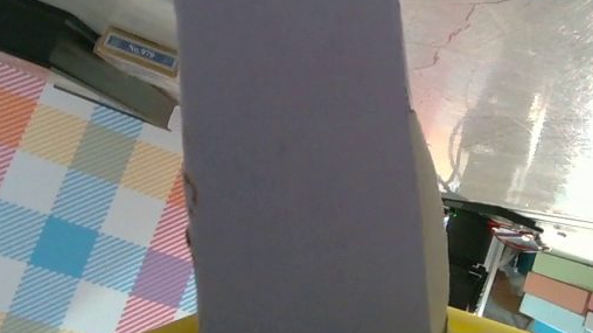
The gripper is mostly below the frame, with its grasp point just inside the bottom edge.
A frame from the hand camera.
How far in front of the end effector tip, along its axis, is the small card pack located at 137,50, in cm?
24.8

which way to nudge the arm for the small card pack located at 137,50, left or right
left

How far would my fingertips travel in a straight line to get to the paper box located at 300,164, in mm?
46

